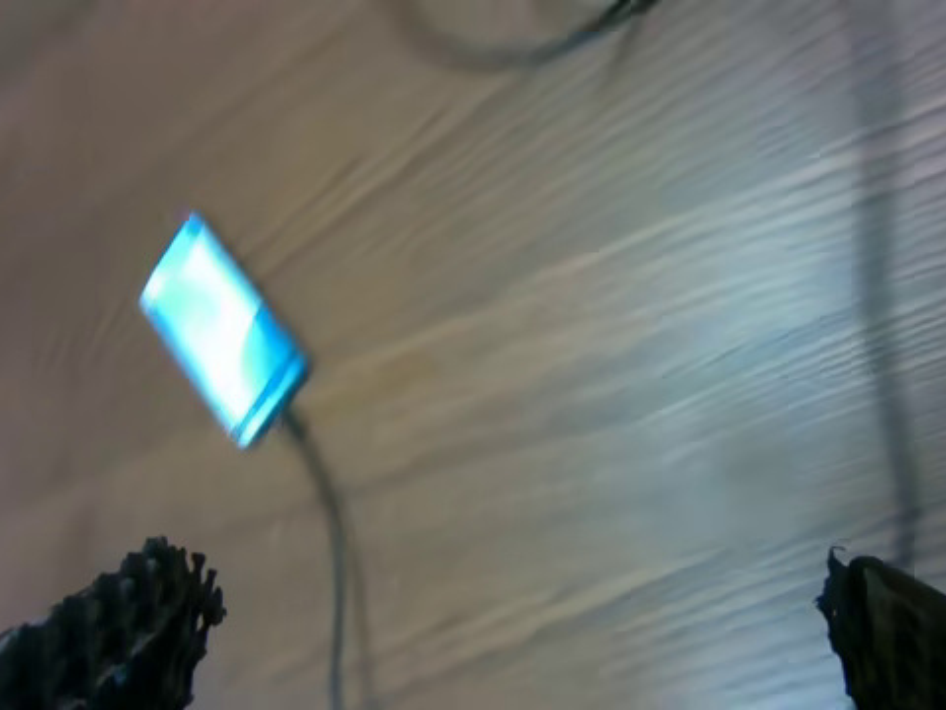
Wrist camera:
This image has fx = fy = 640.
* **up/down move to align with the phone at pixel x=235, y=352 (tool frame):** 108 millimeters down
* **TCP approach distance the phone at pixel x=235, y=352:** 321 millimeters
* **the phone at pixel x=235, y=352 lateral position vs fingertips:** 202 millimeters left
